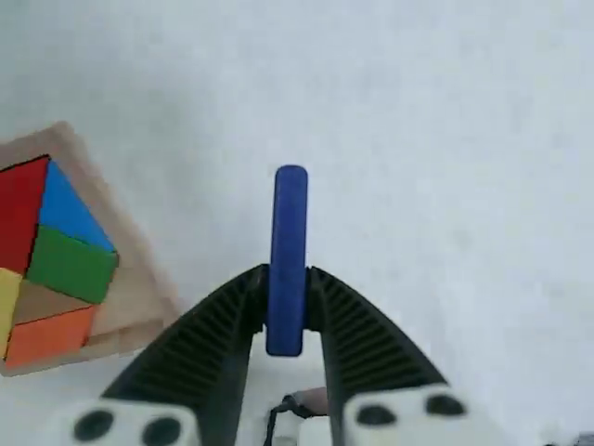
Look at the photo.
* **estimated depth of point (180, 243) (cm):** 20.2
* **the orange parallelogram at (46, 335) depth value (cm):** 22.1
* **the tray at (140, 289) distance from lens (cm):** 21.2
